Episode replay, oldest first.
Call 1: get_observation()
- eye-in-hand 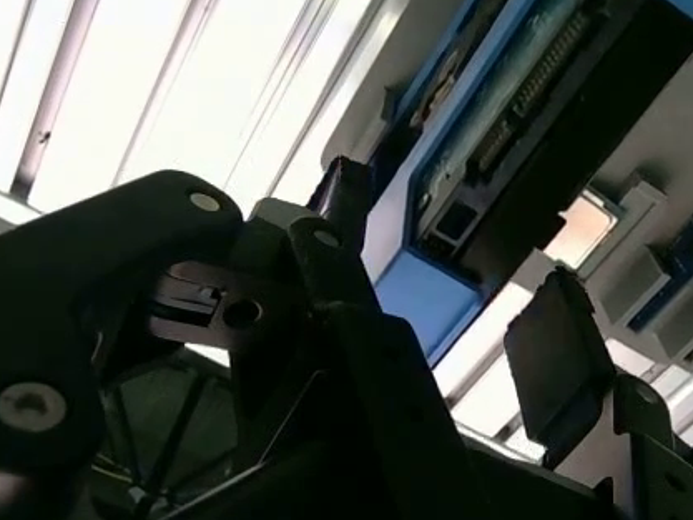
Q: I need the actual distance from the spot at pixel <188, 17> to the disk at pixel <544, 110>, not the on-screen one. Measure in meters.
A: 0.20 metres.
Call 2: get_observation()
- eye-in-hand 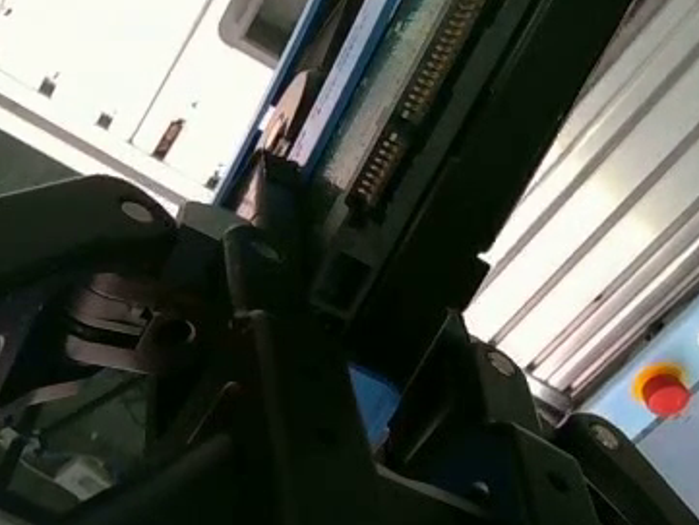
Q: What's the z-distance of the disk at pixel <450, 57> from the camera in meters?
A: 0.12 metres.
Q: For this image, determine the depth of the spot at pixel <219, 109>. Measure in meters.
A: 0.49 metres.
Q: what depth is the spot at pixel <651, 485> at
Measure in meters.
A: 0.12 metres.
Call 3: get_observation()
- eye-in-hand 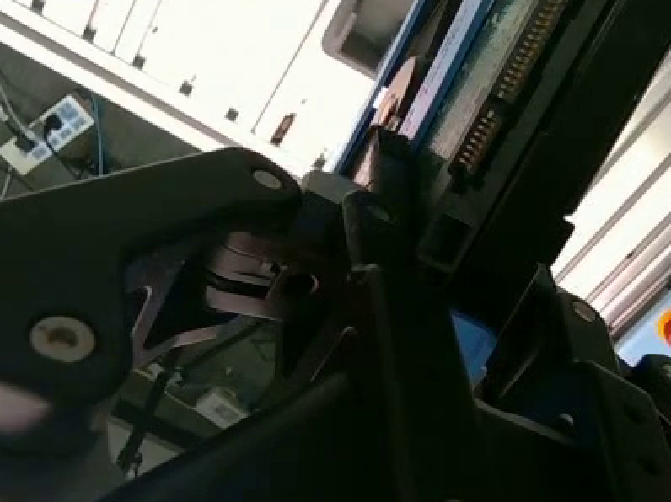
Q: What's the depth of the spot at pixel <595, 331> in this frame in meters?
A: 0.12 metres.
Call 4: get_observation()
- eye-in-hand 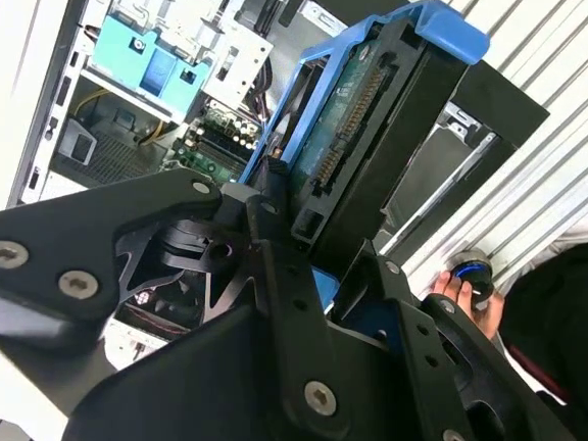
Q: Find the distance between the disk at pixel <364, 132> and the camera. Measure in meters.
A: 0.12 metres.
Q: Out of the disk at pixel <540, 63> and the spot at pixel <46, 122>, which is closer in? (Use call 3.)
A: The disk at pixel <540, 63>.
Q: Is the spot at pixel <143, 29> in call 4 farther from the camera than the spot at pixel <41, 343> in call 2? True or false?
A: True.
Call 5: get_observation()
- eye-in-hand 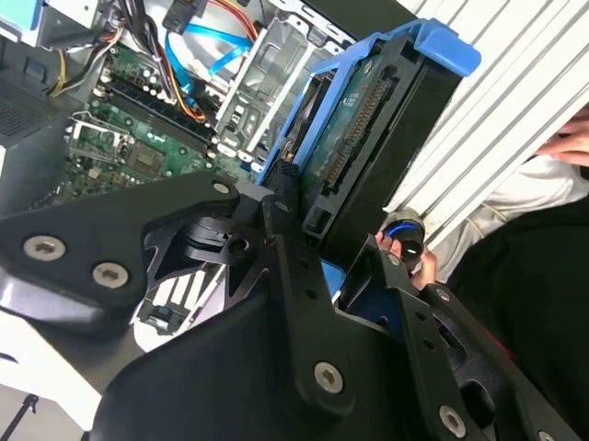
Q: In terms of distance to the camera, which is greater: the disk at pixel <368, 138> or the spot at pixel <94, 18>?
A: The spot at pixel <94, 18>.
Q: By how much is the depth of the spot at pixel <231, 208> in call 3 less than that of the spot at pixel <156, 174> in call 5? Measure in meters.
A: 0.40 metres.
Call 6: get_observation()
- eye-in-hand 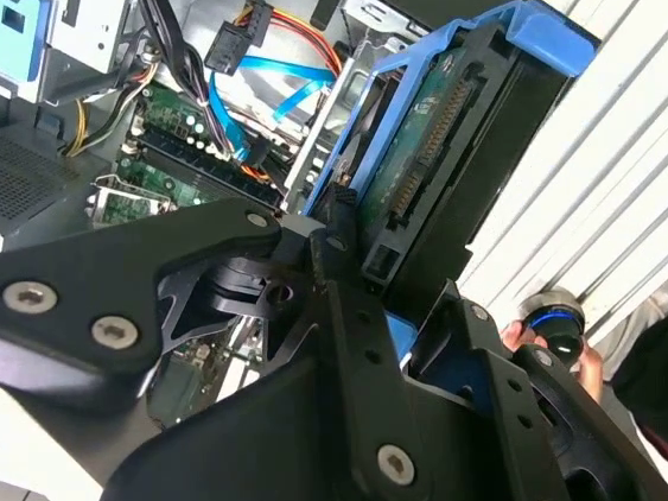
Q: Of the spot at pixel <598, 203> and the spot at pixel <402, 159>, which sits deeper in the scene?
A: The spot at pixel <598, 203>.
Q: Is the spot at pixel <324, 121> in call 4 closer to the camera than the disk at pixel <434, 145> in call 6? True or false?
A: False.
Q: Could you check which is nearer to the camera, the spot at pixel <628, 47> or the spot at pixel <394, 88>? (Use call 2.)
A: The spot at pixel <394, 88>.
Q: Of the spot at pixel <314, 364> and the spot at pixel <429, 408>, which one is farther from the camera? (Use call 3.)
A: The spot at pixel <314, 364>.
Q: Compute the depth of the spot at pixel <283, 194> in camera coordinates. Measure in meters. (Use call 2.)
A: 0.15 metres.
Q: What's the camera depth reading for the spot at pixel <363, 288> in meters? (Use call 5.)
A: 0.12 metres.
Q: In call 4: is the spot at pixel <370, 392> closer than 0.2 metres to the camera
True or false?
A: True.
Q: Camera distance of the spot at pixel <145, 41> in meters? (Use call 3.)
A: 0.53 metres.
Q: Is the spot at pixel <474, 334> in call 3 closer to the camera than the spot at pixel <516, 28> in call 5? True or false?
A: True.
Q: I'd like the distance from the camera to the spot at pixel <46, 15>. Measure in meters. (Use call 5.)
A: 0.28 metres.
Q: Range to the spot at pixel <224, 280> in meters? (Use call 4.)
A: 0.11 metres.
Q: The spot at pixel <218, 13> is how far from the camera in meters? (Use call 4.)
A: 0.30 metres.
